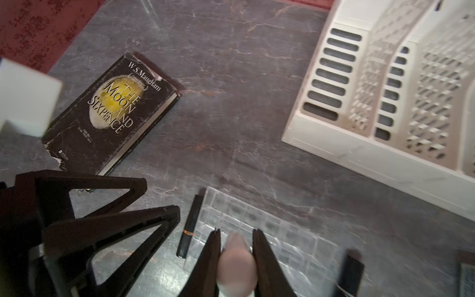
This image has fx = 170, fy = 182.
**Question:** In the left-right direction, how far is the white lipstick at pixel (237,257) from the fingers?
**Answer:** Right: 0.1 centimetres.

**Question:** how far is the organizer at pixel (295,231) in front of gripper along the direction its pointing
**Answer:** Approx. 9.9 centimetres.

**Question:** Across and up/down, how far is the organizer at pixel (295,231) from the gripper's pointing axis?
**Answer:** Right: 8.6 centimetres, down: 12.0 centimetres.

